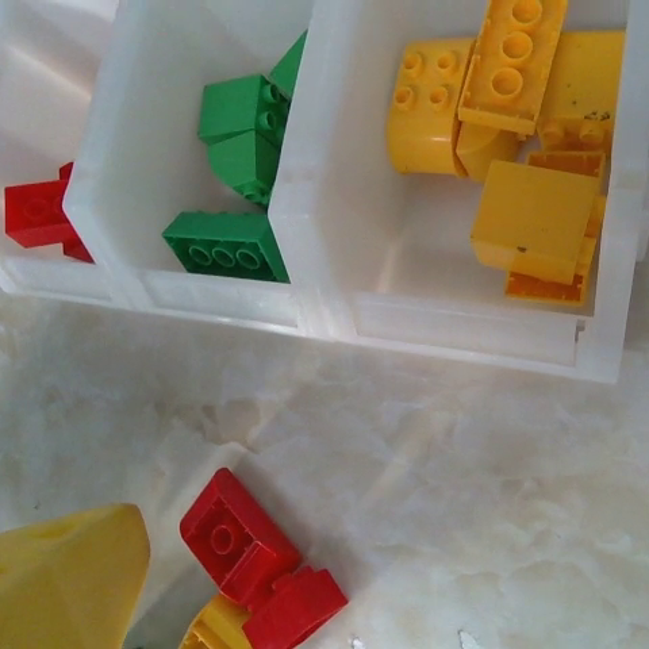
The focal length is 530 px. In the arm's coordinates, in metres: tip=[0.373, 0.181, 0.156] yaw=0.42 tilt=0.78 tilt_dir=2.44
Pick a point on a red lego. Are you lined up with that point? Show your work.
Red lego: pixel (233, 537)
Spot straight below the gripper: (541, 489)
Error right in the picture ≈ -0.140 m
Error up in the picture ≈ -0.024 m
Picture right, in the arm's axes = (cos(yaw), sin(yaw)) = (cos(0.42), sin(0.42)) = (0.913, 0.408)
Picture up, in the arm's axes = (-sin(yaw), cos(yaw)) = (-0.408, 0.913)
Move = error right * picture right + error up * picture up = -0.140 * (0.913, 0.408) + (-0.024) * (-0.408, 0.913) = (-0.118, -0.079) m
Goal = tip + move = (0.373, 0.181) + (-0.118, -0.079) = (0.255, 0.102) m
Distance to move = sqrt((-0.118)^2 + (-0.079)^2) = 0.142 m
Lined up (within 0.02 m)? 0.142 >= 0.02, so no
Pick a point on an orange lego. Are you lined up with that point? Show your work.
Orange lego: pixel (518, 39)
Spot straight below the gripper: (541, 489)
Error right in the picture ≈ 0.010 m, ignoring height (the point only appears left of the landing spot because of the viewpoint)
Error up in the picture ≈ 0.176 m
Picture right, in the arm's axes = (cos(yaw), sin(yaw)) = (cos(0.42), sin(0.42)) = (0.913, 0.408)
Picture up, in the arm's axes = (-sin(yaw), cos(yaw)) = (-0.408, 0.913)
Move = error right * picture right + error up * picture up = 0.010 * (0.913, 0.408) + 0.176 * (-0.408, 0.913) = (-0.063, 0.165) m
Goal = tip + move = (0.373, 0.181) + (-0.063, 0.165) = (0.310, 0.346) m
Distance to move = sqrt((-0.063)^2 + 0.165^2) = 0.177 m
Lined up (within 0.02 m)? 0.177 >= 0.02, so no
